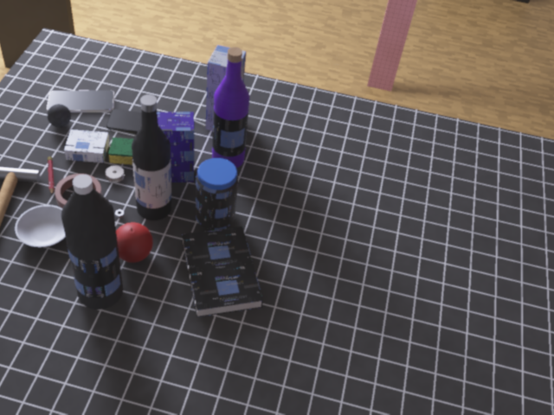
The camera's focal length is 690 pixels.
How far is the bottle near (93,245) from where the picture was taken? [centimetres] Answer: 115 cm
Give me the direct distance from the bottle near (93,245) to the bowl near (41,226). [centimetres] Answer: 31 cm
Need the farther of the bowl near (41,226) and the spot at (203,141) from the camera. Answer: the spot at (203,141)
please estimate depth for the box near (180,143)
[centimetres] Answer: 145 cm
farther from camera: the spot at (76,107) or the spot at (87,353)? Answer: the spot at (76,107)
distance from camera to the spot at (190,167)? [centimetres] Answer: 150 cm
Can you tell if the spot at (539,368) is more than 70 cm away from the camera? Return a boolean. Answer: true
